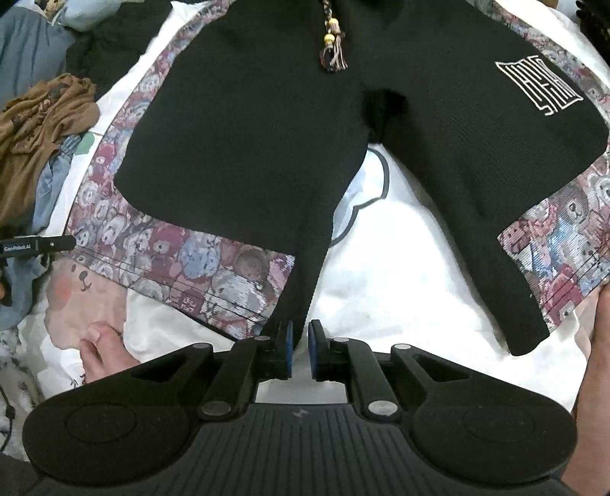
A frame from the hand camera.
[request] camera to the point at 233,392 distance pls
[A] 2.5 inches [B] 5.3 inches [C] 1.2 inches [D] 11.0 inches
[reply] [A]
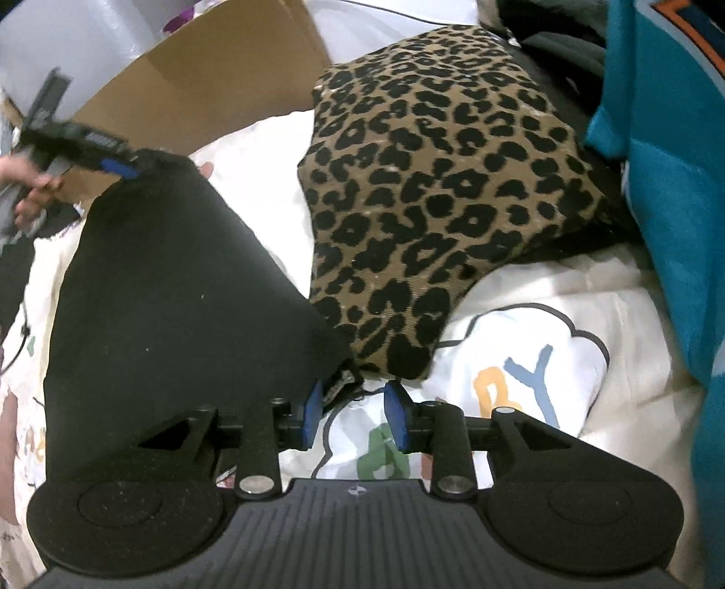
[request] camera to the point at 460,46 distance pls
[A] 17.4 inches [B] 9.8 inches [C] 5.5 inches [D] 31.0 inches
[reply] [B]
